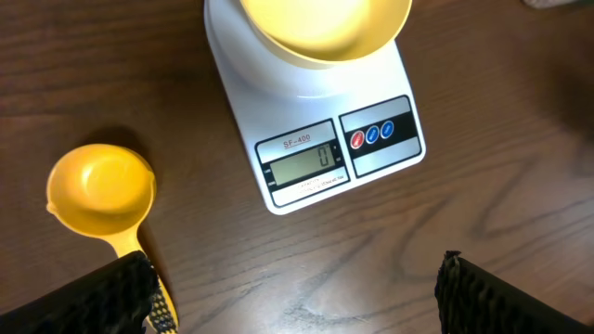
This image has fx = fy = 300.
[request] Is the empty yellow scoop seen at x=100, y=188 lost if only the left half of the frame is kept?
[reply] no
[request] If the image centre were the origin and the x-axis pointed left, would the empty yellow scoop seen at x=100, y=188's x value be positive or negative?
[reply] positive
